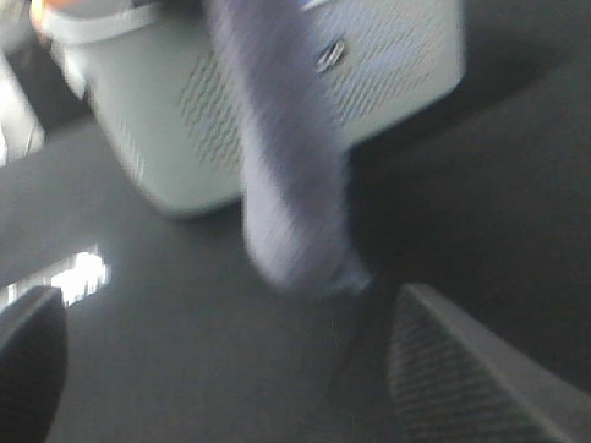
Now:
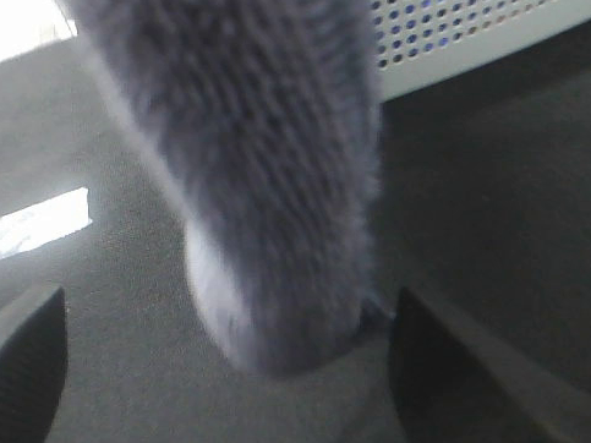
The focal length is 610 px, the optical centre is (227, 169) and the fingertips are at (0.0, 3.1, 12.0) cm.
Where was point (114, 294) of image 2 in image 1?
[140, 314]
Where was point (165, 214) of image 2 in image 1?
[169, 258]
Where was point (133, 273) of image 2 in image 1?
[153, 300]
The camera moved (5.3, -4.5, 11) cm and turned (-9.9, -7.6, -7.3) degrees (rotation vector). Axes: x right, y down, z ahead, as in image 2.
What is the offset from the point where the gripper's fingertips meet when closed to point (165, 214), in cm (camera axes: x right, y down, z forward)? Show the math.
Match in image 1: (169, 258)
Lens distortion: small
With the camera's turn undone = (169, 258) rotated by (9.9, 7.6, 7.3) degrees = (246, 149)
Parallax in x = 246 - 165 = 81 px
Pixels from centre = 246 - 227 = 19 px
Depth = (focal length * move right - pixels from centre * move ahead) / parallax = (610 * 5.3 - 19 * 11) / 81 = (3233 - 209) / 81 = 3024 / 81 = 37.3 cm
Right of the camera = (x - centre x) * depth / focal length = (165 - 227) * 37.3 / 610 = -3.8 cm
Down from the camera = (y - centre y) * depth / focal length = (214 - 169) * 37.3 / 610 = 2.8 cm
Offset = (right, down, depth) - fingertips = (-3.8, 2.8, 37.3) - (0.0, 3.1, 12.0) = (-3.8, -0.3, 25.3) cm
Between the fingers? no
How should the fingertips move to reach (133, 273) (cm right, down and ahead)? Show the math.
Match in image 1: (153, 300)
Lens distortion: small
With the camera's turn undone = (153, 300) rotated by (9.9, 7.6, 7.3) degrees = (226, 187)
Parallax in x = 226 - 133 = 93 px
Pixels from centre = 226 - 227 = -1 px
Depth = (focal length * move right - pixels from centre * move ahead) / parallax = (610 * 5.3 - (-1) * 11) / 93 = (3233 - (-11)) / 93 = 3244 / 93 = 34.9 cm
Right of the camera = (x - centre x) * depth / focal length = (133 - 227) * 34.9 / 610 = -5.4 cm
Down from the camera = (y - centre y) * depth / focal length = (273 - 169) * 34.9 / 610 = 6.0 cm
Offset = (right, down, depth) - fingertips = (-5.4, 6.0, 34.9) - (0.0, 3.1, 12.0) = (-5.4, 2.9, 22.9) cm
Between the fingers? no
